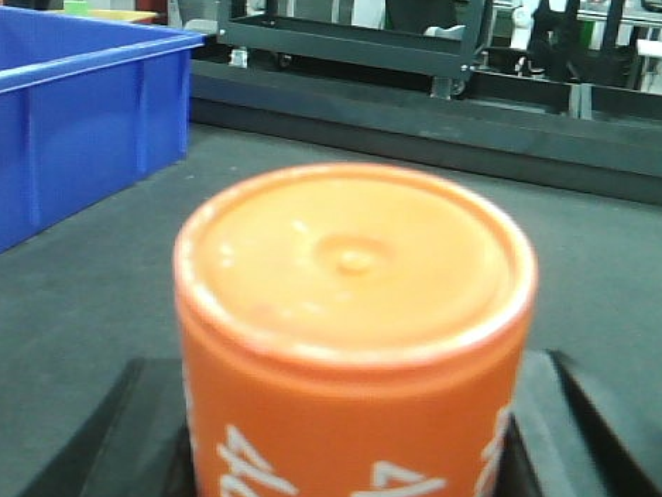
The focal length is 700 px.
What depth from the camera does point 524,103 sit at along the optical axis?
182.6 centimetres

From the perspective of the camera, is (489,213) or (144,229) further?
(144,229)

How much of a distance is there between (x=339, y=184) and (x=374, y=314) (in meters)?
0.027

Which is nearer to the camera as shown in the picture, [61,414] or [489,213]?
[489,213]

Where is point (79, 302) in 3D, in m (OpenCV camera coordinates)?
(-0.218, 0.047, 0.615)

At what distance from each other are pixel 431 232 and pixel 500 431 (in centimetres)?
2.6

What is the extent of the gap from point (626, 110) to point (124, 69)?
140.5 centimetres

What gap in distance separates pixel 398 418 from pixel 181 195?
804mm

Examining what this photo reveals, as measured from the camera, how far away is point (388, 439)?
3.09 inches

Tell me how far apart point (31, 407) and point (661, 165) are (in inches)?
32.23

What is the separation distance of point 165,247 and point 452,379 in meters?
0.675

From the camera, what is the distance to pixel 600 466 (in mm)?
87

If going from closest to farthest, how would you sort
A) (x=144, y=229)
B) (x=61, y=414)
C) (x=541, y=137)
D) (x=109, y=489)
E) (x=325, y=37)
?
(x=109, y=489)
(x=61, y=414)
(x=144, y=229)
(x=541, y=137)
(x=325, y=37)

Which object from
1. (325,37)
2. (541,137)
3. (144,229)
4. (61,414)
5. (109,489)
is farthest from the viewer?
(325,37)

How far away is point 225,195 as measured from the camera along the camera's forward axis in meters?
0.097

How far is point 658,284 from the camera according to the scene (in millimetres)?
744

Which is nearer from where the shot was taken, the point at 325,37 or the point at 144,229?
the point at 144,229

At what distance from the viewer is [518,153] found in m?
0.994

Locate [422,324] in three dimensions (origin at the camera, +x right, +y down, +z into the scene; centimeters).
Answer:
(1.0, 0.8, 7.8)

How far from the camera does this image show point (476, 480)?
0.290 ft

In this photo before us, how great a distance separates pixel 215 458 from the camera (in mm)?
87

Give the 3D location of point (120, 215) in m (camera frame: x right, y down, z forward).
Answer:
(-0.235, -0.038, 0.787)

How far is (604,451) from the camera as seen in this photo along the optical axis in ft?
0.288
